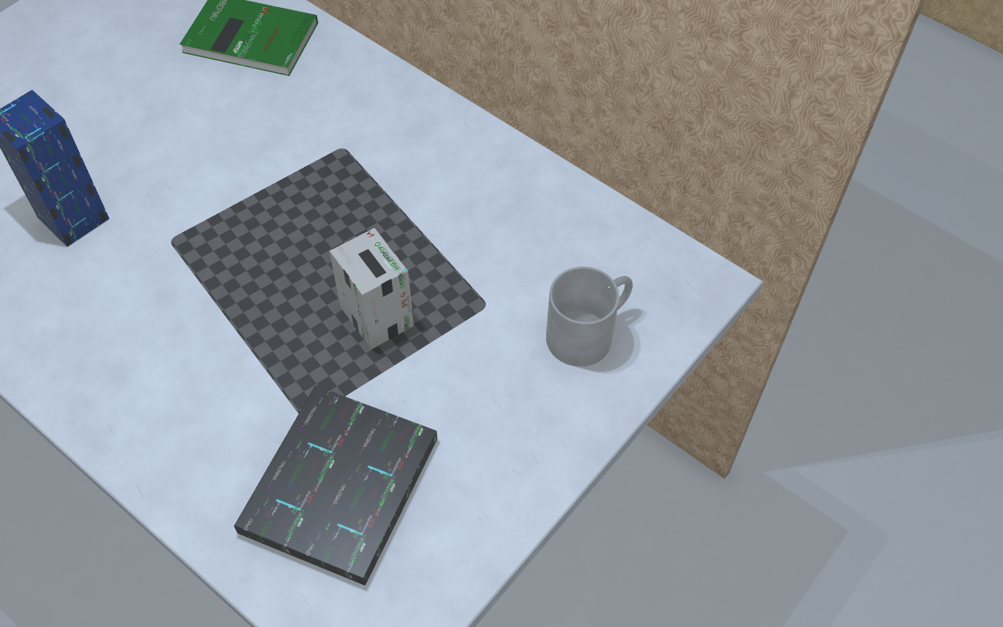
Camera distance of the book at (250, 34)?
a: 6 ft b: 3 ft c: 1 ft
a
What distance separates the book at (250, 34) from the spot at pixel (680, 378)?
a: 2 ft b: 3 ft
b
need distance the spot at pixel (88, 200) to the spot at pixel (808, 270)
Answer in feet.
3 ft
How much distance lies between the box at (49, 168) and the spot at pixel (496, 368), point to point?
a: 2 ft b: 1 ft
a
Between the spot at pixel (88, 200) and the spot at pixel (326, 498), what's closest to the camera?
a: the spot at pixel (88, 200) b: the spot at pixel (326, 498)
b
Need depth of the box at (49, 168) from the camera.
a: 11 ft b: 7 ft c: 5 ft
c
